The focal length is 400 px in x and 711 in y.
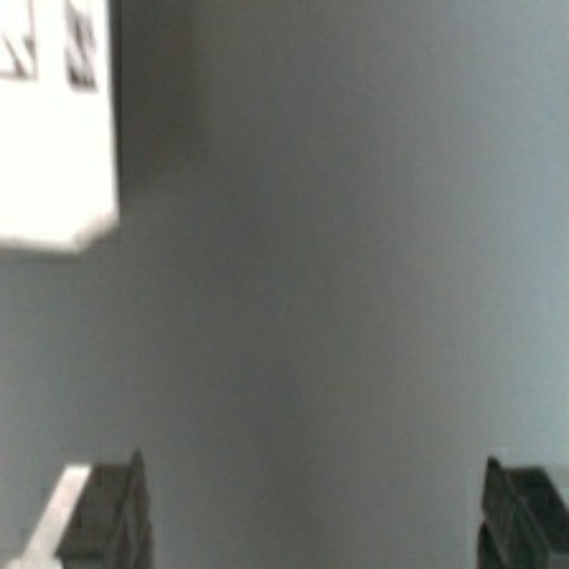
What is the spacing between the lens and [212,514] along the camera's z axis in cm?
15.6

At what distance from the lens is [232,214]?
0.470 feet

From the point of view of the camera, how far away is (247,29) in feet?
0.436

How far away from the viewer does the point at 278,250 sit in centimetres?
14.5

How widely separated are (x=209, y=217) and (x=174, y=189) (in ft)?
0.045

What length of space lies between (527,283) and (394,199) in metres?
0.053

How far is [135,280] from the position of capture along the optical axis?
5.76 inches

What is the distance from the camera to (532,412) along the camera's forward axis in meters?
0.151

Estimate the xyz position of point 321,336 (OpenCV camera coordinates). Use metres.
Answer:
(0.012, 0.012, 0.149)

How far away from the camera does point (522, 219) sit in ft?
0.472

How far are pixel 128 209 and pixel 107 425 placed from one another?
0.047m

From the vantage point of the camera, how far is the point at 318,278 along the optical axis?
146mm

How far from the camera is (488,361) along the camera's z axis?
0.150 metres

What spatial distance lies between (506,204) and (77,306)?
156 millimetres

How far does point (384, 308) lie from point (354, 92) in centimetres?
4.5

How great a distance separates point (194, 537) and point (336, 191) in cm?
9.3

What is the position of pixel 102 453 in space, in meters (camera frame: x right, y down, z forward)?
(-0.071, 0.037, 0.153)

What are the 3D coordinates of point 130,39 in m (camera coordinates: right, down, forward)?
(-0.054, -0.046, 0.137)

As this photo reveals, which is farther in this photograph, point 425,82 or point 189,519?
point 189,519
